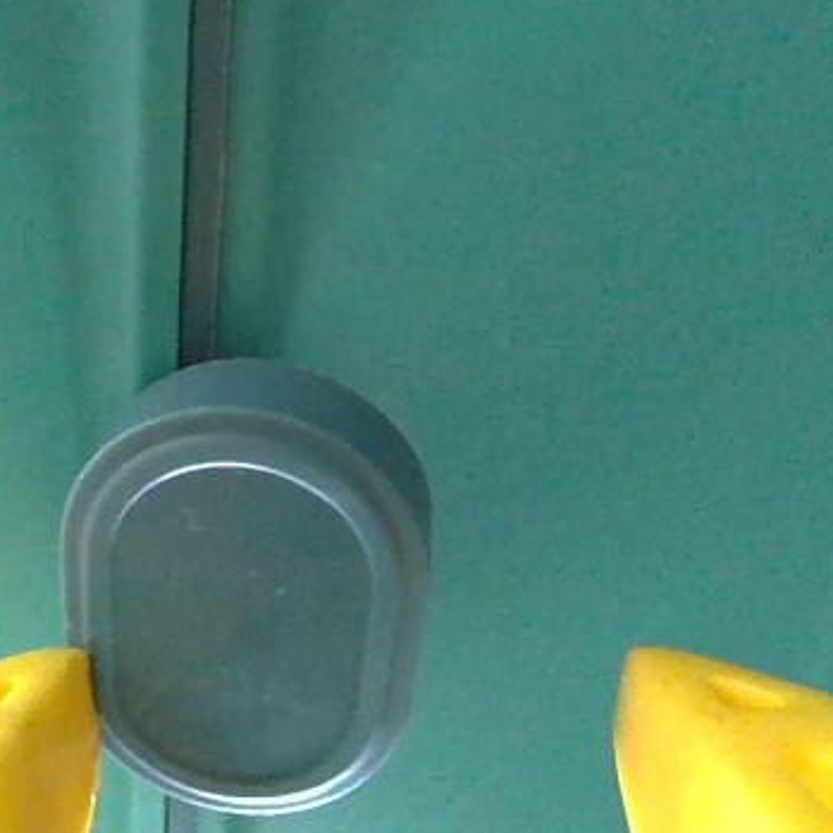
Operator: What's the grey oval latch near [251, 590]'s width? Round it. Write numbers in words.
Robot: three centimetres
